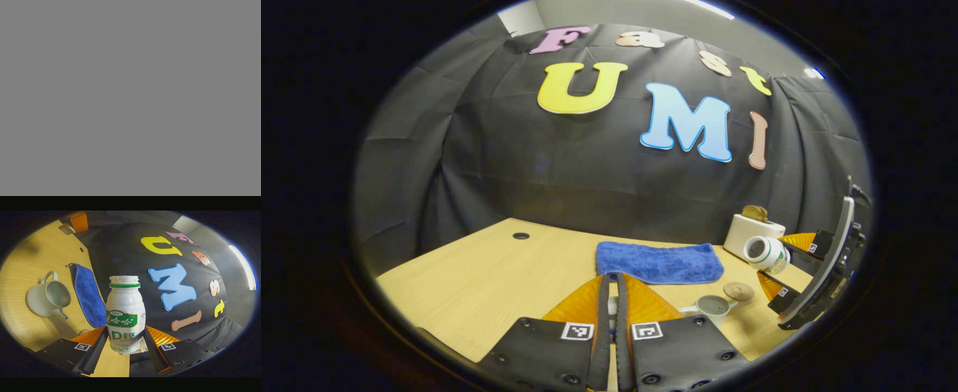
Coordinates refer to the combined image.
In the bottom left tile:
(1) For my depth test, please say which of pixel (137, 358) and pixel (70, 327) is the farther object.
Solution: pixel (137, 358)
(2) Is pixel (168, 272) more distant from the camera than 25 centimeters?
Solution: yes
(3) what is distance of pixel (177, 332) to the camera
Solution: approximately 55.7 centimeters
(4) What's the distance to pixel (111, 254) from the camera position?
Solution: approximately 54.4 centimeters
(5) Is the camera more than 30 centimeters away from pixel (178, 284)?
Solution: yes
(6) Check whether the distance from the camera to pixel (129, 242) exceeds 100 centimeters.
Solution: no
